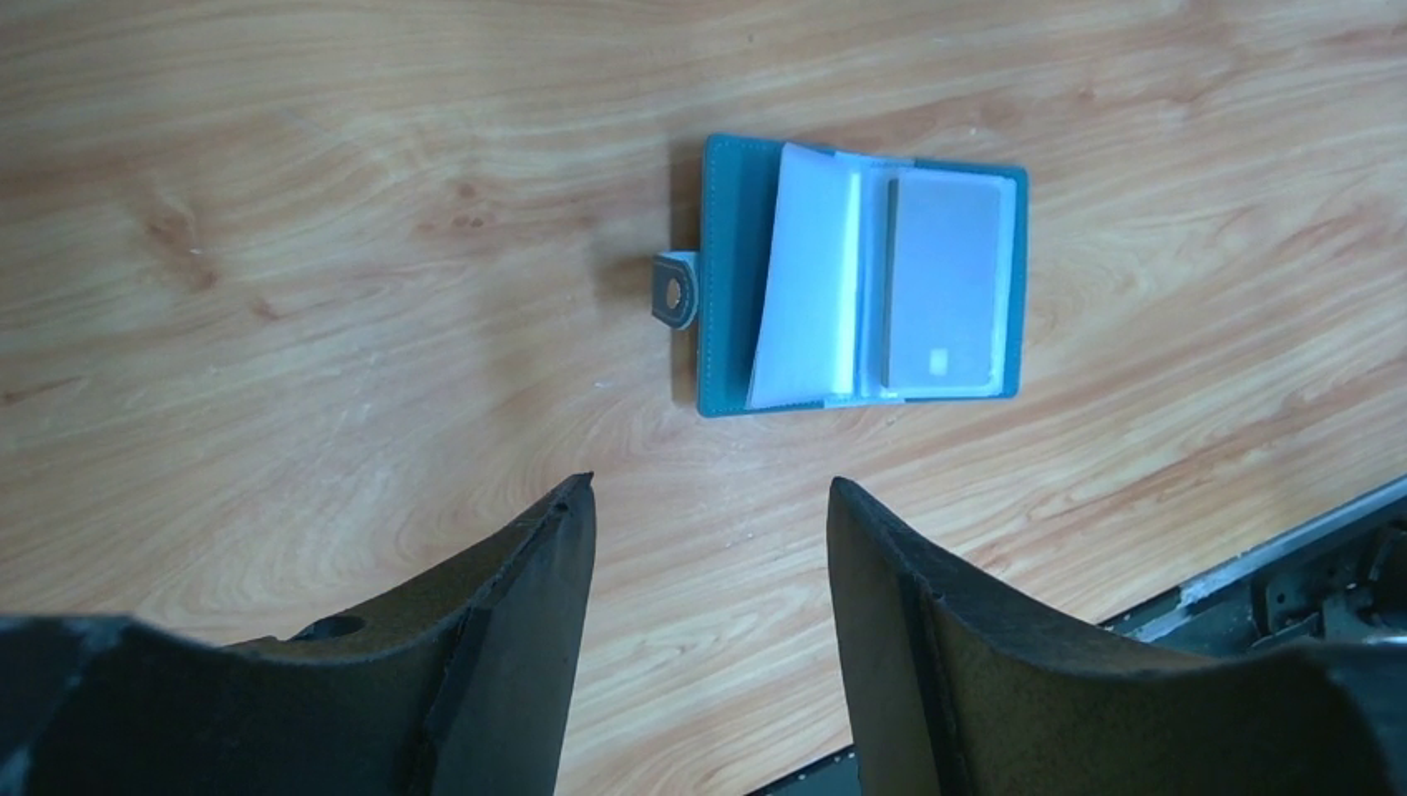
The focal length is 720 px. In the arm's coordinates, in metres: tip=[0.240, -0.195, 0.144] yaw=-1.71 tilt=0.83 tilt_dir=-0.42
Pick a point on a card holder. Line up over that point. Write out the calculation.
Card holder: at (851, 281)
Spot straight below the gripper: (607, 414)
Gap right in the image ≈ 0.095 m
Gap up in the image ≈ 0.054 m
Image right, in the arm's axes = (cos(yaw), sin(yaw)) = (cos(-1.71), sin(-1.71)) = (-0.139, -0.990)
Image up, in the arm's axes = (-sin(yaw), cos(yaw)) = (0.990, -0.139)
Move = gap right × image right + gap up × image up = 0.095 × (-0.139, -0.990) + 0.054 × (0.990, -0.139) = (0.040, -0.102) m
Target = tip + move = (0.240, -0.195) + (0.040, -0.102) = (0.280, -0.297) m
Distance to move = √(0.040² + (-0.102)²) = 0.110 m
Already lined up (within 0.02 m)? 0.110 ≥ 0.02, so no
